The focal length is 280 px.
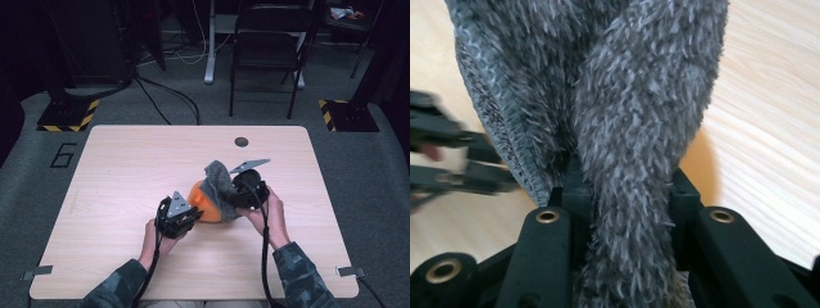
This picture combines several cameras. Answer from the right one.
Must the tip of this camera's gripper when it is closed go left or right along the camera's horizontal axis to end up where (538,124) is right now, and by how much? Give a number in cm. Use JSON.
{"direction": "left", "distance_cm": 2.5}

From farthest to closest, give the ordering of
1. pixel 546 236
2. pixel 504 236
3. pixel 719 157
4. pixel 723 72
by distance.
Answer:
1. pixel 723 72
2. pixel 719 157
3. pixel 504 236
4. pixel 546 236

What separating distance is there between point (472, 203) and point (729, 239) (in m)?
0.224

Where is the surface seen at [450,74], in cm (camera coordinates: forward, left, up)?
(29.4, 18.2, 8.7)

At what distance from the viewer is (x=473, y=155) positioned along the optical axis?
16.7 centimetres

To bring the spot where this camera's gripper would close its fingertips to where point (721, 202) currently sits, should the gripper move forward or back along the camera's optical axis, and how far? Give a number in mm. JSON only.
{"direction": "forward", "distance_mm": 117}

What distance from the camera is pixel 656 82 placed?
0.074 m

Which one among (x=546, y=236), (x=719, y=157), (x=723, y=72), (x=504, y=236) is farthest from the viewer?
(x=723, y=72)

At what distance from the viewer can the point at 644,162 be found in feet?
0.242

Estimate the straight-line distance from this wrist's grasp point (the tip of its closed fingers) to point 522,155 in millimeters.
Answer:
39

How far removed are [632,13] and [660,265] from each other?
67 mm

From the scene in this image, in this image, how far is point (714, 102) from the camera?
0.888ft

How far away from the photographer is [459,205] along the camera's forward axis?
230 mm

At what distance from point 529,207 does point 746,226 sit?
192 mm

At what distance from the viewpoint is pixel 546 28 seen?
0.263ft

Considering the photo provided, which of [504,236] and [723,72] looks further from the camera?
[723,72]

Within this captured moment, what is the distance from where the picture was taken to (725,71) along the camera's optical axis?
28.6 cm

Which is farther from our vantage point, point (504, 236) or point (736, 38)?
point (736, 38)

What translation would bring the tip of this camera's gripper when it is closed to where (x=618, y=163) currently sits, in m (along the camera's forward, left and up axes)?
(-0.038, 0.000, 0.004)

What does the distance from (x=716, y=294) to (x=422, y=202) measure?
14.8 cm

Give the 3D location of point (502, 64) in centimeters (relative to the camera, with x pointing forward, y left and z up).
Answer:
(8.0, 3.3, 2.6)

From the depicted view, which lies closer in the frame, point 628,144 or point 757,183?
point 628,144

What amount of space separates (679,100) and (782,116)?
9.10 inches

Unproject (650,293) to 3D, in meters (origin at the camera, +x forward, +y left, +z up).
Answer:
(0.070, -0.009, -0.035)

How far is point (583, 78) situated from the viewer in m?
0.083

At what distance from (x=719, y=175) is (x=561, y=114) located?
18.3 centimetres

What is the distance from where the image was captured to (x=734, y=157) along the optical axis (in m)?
0.246
